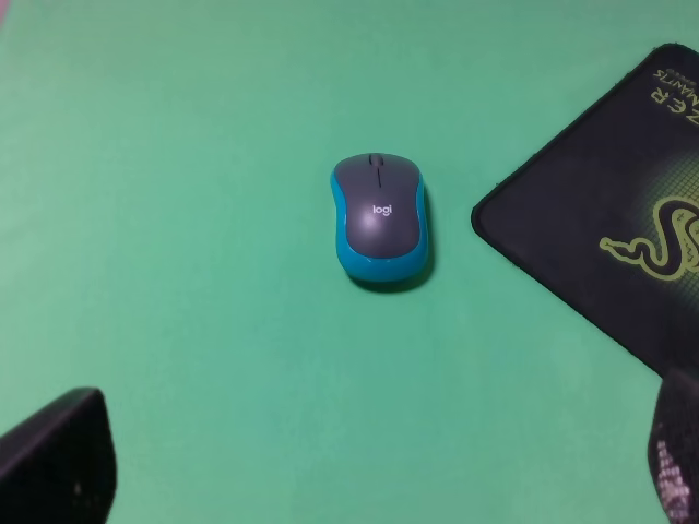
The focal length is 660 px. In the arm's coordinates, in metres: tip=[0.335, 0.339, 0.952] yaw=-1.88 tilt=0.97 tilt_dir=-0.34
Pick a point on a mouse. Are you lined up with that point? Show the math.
Mouse: pixel (377, 188)
Where the gripper would land if lowered vertically: below the picture
Gap right in the picture ≈ 0.022 m
Gap up in the picture ≈ 0.208 m
Picture right, in the arm's axes = (cos(yaw), sin(yaw)) = (cos(-1.88), sin(-1.88)) = (-0.304, -0.953)
Picture up, in the arm's axes = (-sin(yaw), cos(yaw)) = (0.953, -0.304)
Move = gap right × picture right + gap up × picture up = 0.022 × (-0.304, -0.953) + 0.208 × (0.953, -0.304) = (0.192, -0.084) m
Goal = tip + move = (0.335, 0.339) + (0.192, -0.084) = (0.527, 0.255) m
Length of the move = √(0.192² + (-0.084)²) = 0.210 m
Lined up (within 0.02 m)? 0.210 ≥ 0.02, so no
